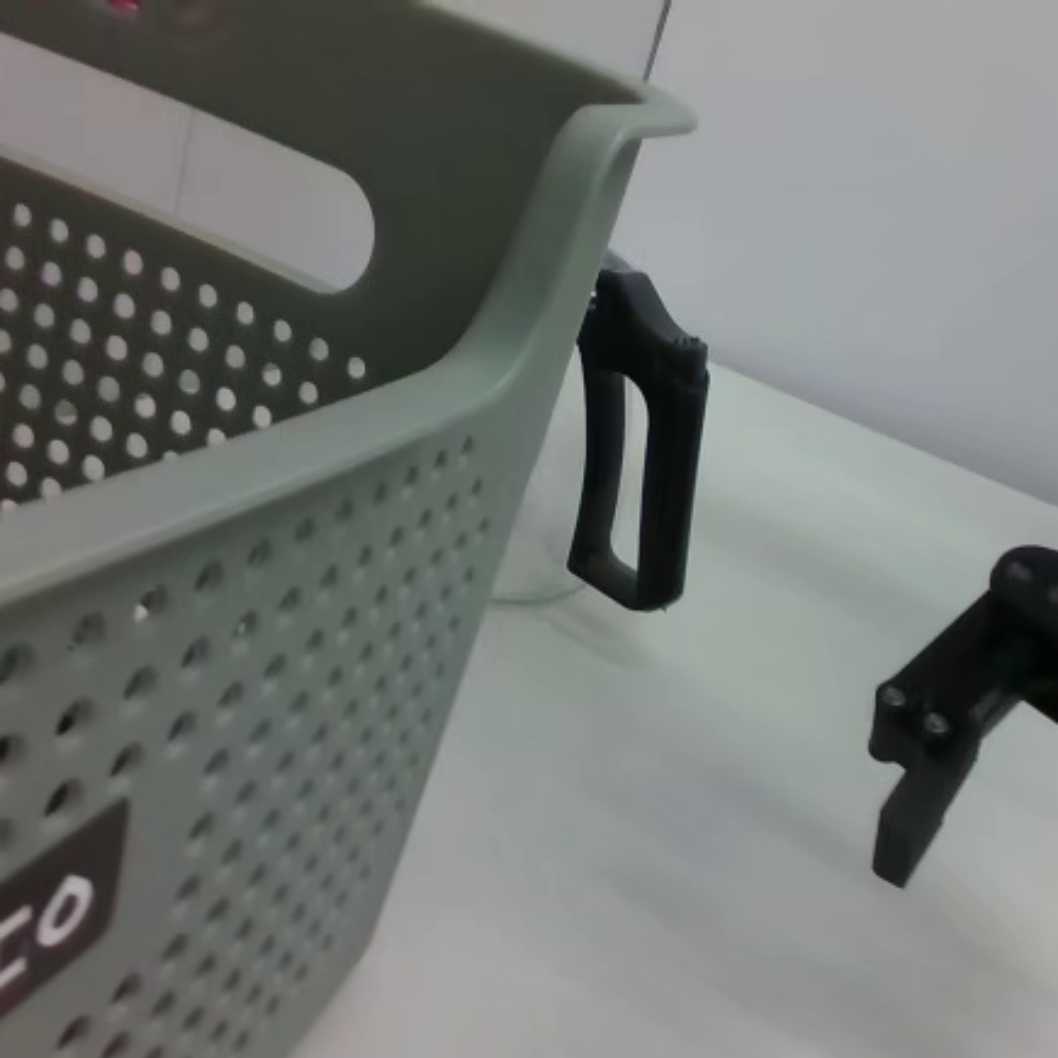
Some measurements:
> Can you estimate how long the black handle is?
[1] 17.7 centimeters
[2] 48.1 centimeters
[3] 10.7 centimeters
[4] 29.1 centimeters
[3] 10.7 centimeters
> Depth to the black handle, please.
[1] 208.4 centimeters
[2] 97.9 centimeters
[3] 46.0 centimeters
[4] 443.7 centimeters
[3] 46.0 centimeters
